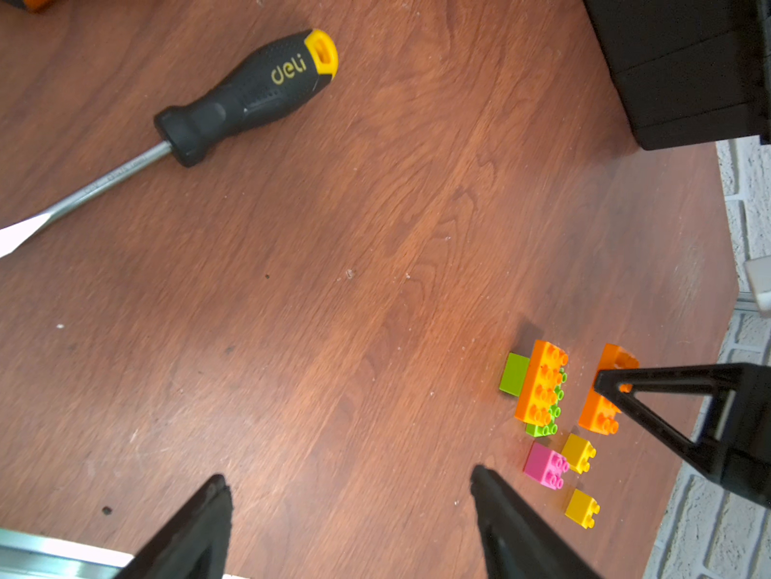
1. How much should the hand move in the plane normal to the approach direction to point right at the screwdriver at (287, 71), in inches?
1.2 to the left, 4.2 up
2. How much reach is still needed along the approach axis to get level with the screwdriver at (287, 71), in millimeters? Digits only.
108
